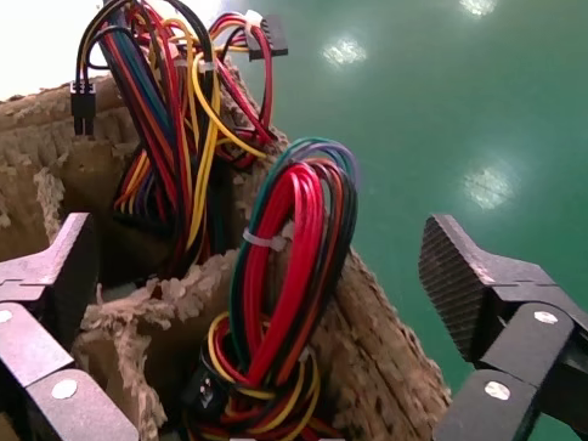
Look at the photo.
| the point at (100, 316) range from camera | 18 centimetres |
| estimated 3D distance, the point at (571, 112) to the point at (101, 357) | 173 centimetres |
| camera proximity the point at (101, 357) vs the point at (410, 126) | the point at (101, 357) |
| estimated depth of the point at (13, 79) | 60 centimetres |
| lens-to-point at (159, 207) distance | 24 centimetres |
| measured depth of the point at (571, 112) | 164 centimetres |
